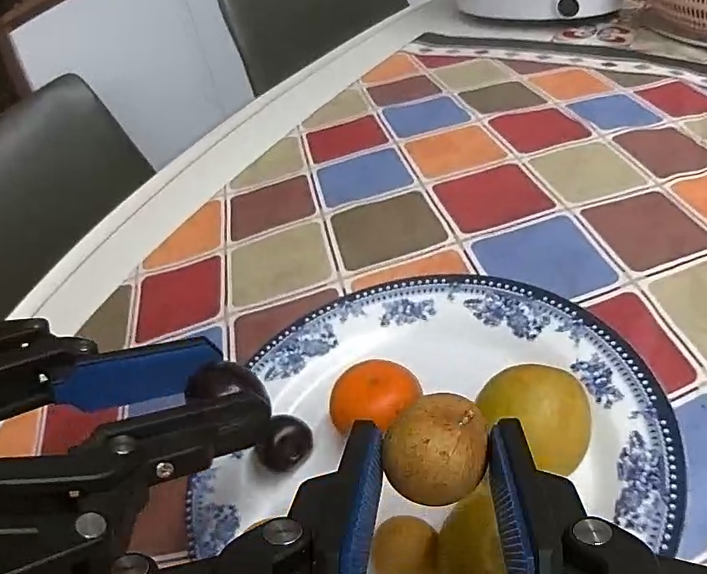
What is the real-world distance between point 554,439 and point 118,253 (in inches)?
14.85

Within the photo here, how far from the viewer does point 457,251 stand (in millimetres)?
306

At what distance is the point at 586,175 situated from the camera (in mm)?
330

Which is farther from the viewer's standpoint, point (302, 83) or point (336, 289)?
point (302, 83)

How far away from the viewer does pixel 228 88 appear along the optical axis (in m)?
1.107

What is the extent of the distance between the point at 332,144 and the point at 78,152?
1.707 ft

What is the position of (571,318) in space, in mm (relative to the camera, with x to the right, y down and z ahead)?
(104, 15, 231)

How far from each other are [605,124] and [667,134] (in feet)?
0.174

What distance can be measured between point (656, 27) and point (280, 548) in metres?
0.686

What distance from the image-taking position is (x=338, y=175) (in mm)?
406

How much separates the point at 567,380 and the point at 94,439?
156 millimetres

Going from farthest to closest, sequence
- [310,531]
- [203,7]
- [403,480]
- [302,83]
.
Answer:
[203,7] → [302,83] → [403,480] → [310,531]

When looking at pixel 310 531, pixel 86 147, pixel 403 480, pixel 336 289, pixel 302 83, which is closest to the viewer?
pixel 310 531

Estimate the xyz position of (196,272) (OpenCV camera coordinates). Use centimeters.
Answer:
(-11.4, -1.0, 36.0)

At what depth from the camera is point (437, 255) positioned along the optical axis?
0.308 meters

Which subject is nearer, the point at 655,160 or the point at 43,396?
the point at 43,396

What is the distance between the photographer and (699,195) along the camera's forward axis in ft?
0.946

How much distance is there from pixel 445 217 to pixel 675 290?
154mm

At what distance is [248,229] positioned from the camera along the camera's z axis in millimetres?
382

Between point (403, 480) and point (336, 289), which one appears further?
point (336, 289)

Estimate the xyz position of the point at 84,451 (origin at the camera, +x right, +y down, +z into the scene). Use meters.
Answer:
(-0.068, 0.039, 0.111)

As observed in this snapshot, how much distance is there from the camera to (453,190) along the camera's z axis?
35.4 centimetres

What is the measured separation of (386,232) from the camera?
336 mm
